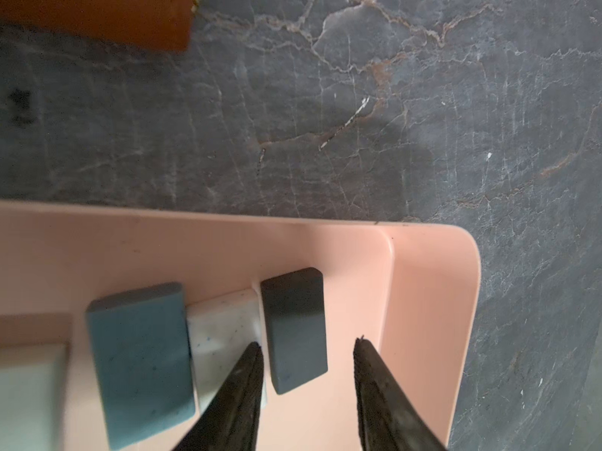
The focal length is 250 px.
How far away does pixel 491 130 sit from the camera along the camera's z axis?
6.03 inches

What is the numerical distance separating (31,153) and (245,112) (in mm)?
56

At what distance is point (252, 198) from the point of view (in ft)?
0.301

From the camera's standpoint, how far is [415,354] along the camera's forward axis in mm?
116

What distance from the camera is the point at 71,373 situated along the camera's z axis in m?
0.077

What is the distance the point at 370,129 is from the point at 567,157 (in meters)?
0.225

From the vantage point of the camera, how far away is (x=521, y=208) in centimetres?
19.0

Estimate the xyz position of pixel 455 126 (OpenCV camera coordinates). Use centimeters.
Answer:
(8.7, -5.2, 13.7)

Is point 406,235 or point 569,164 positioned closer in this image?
point 406,235

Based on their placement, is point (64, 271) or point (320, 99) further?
point (320, 99)

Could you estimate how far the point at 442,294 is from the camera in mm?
106

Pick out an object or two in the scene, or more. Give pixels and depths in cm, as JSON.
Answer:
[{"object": "white eraser", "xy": [221, 332], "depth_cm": 8.6}, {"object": "dark grey eraser", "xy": [294, 329], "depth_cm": 9.8}, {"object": "blue eraser", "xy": [142, 362], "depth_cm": 7.6}]

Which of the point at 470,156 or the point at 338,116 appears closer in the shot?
the point at 338,116

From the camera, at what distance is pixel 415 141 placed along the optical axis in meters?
0.125

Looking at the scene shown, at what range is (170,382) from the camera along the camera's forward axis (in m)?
0.081

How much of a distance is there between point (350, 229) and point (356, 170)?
0.080 feet

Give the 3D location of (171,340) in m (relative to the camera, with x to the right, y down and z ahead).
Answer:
(-0.039, 0.032, 0.079)

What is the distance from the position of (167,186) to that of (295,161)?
0.146 feet
